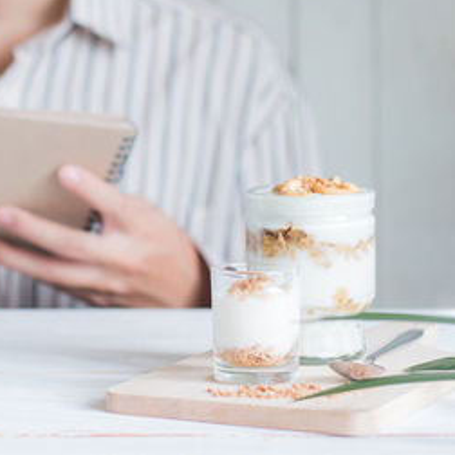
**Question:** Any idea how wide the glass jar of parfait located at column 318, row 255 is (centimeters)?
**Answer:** 8.1

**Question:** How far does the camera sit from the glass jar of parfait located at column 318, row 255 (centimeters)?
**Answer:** 104.5

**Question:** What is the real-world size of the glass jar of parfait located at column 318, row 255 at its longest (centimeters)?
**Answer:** 12.0

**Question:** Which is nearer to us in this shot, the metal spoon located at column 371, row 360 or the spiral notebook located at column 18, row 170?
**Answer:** metal spoon

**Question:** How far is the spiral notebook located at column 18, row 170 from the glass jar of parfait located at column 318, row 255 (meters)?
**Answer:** 0.406

